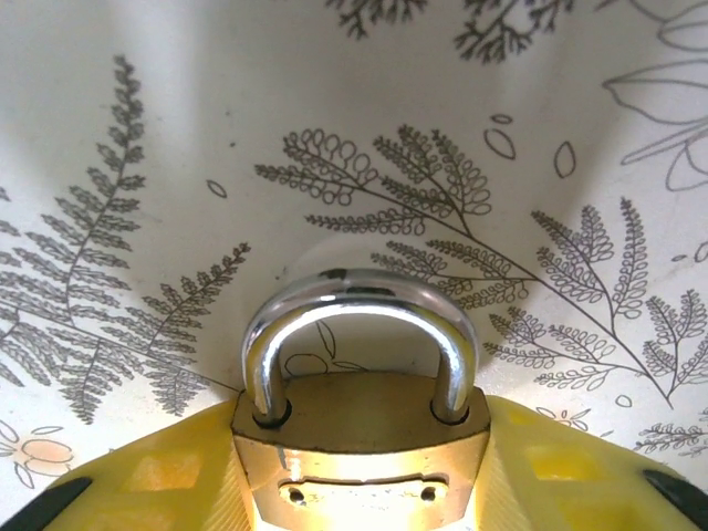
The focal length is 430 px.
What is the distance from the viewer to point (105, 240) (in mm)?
64

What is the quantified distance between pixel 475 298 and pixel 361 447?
0.108 ft

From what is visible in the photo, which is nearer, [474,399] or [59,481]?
[59,481]

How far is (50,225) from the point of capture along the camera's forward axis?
0.203ft

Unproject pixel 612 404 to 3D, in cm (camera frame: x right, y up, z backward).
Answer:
(6.1, -3.3, -10.2)

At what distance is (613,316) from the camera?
0.08m

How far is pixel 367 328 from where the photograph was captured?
0.261ft

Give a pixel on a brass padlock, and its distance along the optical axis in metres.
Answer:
[360, 426], 0.078 metres

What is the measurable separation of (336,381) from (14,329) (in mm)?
58

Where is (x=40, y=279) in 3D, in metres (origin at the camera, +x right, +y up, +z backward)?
(-0.051, -0.002, -0.068)

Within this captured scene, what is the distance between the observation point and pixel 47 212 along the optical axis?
0.06 m

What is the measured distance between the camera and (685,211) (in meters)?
0.07

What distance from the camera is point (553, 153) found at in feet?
0.20

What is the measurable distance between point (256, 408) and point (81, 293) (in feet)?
0.12

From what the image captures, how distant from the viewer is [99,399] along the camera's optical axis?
8.8 cm

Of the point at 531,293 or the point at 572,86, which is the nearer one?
the point at 572,86

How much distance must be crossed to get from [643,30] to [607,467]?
61 mm
